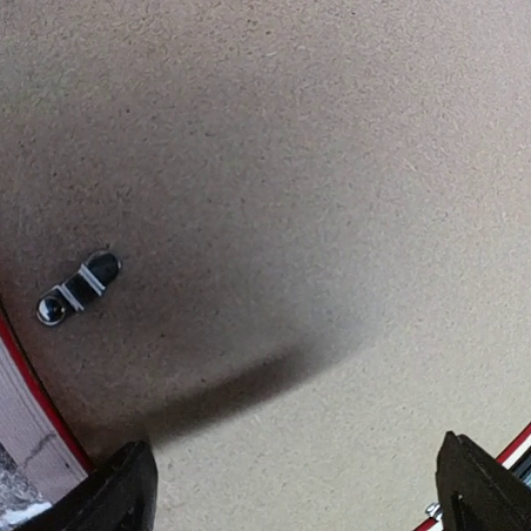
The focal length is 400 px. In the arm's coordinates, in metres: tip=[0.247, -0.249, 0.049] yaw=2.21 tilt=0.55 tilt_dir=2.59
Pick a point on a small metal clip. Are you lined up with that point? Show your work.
Small metal clip: at (69, 296)
Spot straight below the gripper: (257, 418)
Offset right in the picture ≈ -0.045 m
Offset up in the picture ≈ 0.046 m
Picture right, in the arm's axes = (cos(yaw), sin(yaw)) = (cos(2.21), sin(2.21)) = (-0.597, 0.803)
Picture up, in the arm's axes = (-sin(yaw), cos(yaw)) = (-0.803, -0.597)
Move = offset right * picture right + offset up * picture up = -0.045 * (-0.597, 0.803) + 0.046 * (-0.803, -0.597) = (-0.010, -0.064) m
New position = tip + move = (0.247, -0.249) + (-0.010, -0.064) = (0.237, -0.313) m
Length of the move = sqrt((-0.010)^2 + (-0.064)^2) = 0.065 m
Lined up (within 0.02 m)? 0.065 >= 0.02, so no
